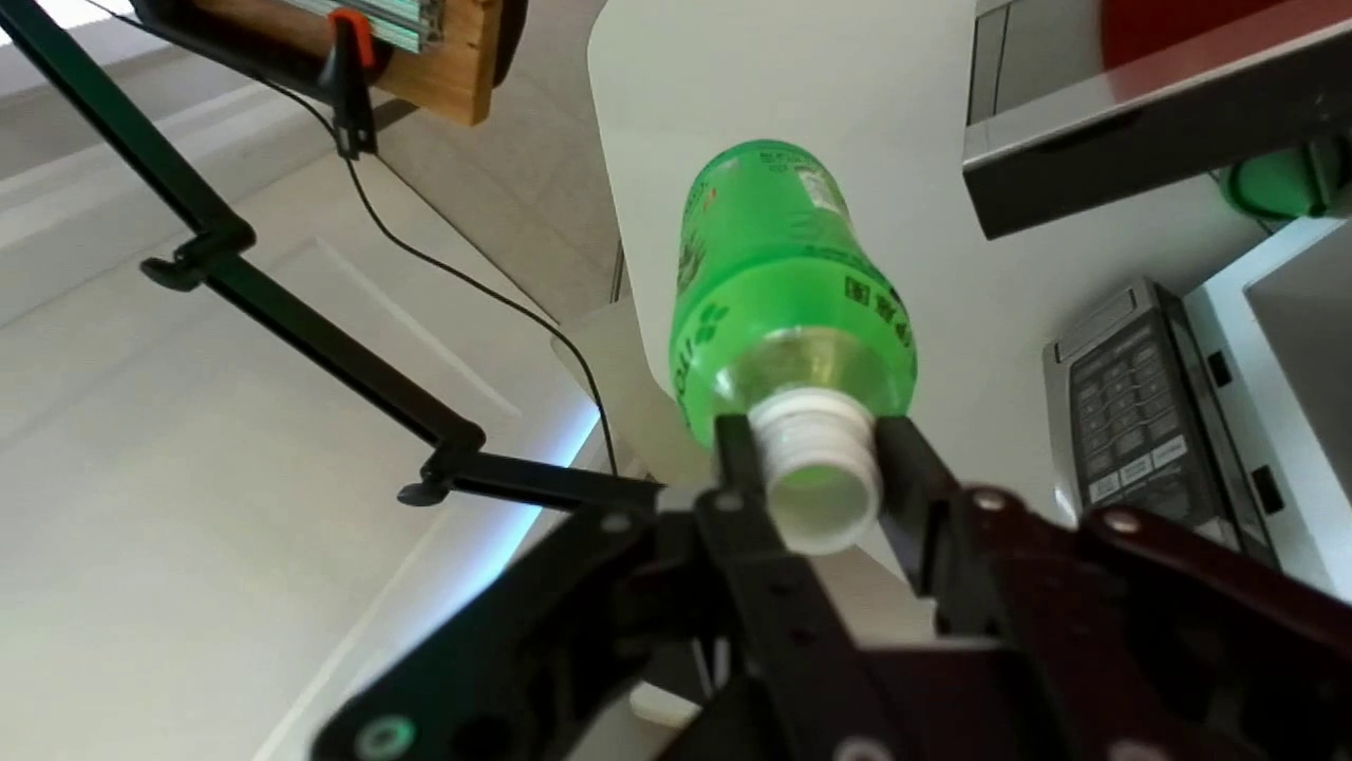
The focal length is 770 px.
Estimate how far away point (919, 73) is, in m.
0.534
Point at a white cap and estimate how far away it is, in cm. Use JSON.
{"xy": [809, 424], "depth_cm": 16.9}
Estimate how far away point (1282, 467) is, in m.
0.385
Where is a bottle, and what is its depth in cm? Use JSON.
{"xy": [790, 323], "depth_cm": 19.1}
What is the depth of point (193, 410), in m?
1.295
